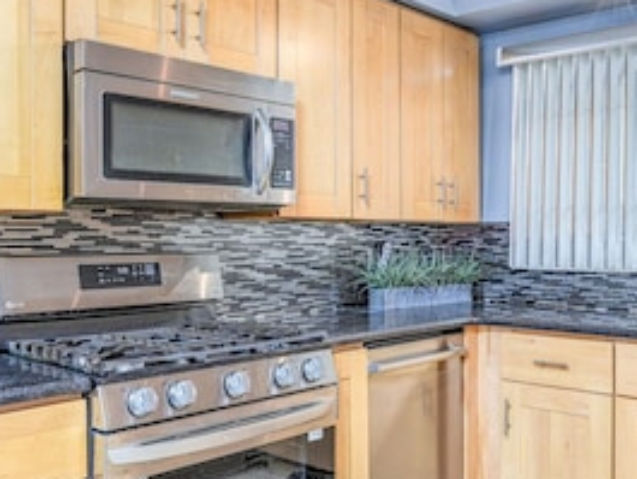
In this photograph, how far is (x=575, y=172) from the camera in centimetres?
337

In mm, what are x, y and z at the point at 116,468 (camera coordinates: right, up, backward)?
(-465, -534, -1806)

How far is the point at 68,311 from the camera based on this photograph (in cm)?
238

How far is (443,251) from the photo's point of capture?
149 inches

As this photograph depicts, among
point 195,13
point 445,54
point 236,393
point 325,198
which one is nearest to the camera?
point 236,393

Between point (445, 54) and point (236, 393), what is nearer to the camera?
point (236, 393)

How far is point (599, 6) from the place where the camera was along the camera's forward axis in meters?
3.21

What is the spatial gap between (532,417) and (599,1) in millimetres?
1781

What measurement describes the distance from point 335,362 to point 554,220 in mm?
1516

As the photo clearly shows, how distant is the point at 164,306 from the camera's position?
8.66 ft

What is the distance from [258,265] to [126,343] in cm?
92

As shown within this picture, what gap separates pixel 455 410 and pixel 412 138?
1.18 m

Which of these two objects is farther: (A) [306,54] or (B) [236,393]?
(A) [306,54]

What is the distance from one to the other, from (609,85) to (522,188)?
0.62 metres

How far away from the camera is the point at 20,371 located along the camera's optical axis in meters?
1.95

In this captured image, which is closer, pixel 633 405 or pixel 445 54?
pixel 633 405

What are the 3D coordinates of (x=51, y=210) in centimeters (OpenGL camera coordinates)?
(-74, 8, -217)

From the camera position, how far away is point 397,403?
270 cm

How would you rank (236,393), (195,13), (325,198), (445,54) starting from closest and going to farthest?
(236,393) → (195,13) → (325,198) → (445,54)

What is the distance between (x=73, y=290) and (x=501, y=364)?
1626mm

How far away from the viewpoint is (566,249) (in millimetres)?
3393

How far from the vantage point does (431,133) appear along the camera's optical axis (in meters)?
3.41

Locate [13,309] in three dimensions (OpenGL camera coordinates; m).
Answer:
(-0.87, -0.20, -2.26)
